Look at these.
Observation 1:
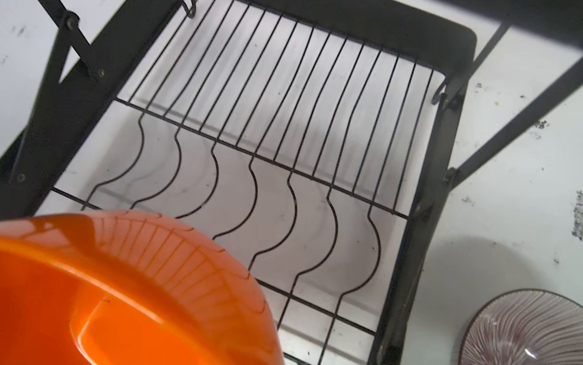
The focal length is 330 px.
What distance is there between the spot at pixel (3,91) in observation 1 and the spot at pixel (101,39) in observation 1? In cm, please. 15.2
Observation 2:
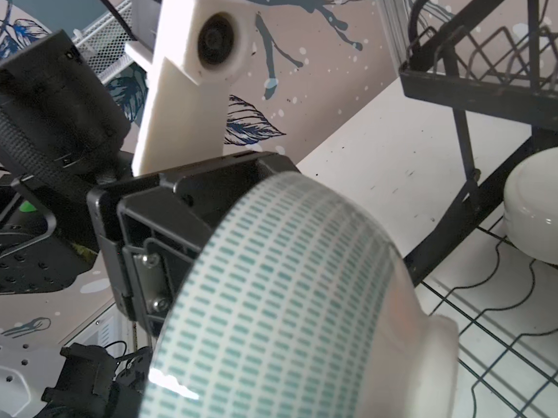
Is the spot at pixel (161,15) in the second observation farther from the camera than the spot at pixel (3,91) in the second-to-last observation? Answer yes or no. No
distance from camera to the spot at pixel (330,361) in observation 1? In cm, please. 22.4
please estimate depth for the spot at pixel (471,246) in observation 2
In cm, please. 35.6
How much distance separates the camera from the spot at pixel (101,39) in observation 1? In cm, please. 25.8
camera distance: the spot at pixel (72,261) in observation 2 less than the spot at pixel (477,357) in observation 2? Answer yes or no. Yes
